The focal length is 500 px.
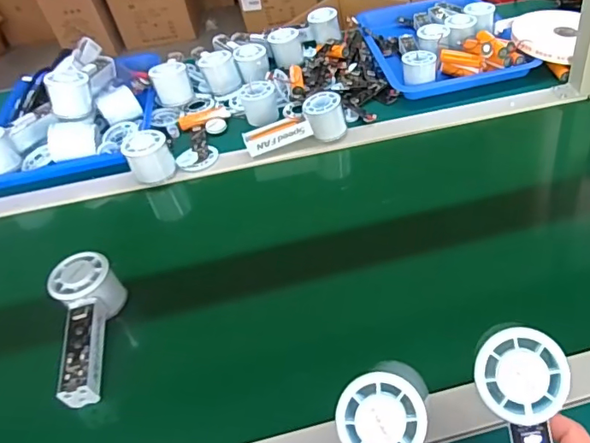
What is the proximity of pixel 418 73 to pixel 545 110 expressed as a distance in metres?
0.21

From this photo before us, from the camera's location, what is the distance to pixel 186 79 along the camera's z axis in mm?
876

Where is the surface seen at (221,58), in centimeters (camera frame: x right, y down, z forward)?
(-11.6, -28.1, 88.3)

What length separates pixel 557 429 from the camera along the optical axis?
319 mm

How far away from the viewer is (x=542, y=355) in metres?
0.30

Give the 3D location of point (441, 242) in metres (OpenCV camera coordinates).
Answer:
(0.183, 0.025, 0.596)

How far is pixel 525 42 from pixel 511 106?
5.18 inches

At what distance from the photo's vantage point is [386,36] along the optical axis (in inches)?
37.56

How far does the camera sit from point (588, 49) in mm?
664

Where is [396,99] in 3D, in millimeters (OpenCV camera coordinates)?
(172, -202, 801)

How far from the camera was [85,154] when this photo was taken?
2.629ft

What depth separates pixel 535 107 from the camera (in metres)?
0.73

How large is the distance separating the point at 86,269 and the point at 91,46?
601mm

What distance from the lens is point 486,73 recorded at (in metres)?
0.75

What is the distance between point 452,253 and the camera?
59.5 cm

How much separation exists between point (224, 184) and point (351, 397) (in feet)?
1.69

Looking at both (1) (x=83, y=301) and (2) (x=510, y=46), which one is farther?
(2) (x=510, y=46)

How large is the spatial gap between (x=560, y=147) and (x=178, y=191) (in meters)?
0.61

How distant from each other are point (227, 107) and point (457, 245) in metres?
0.46
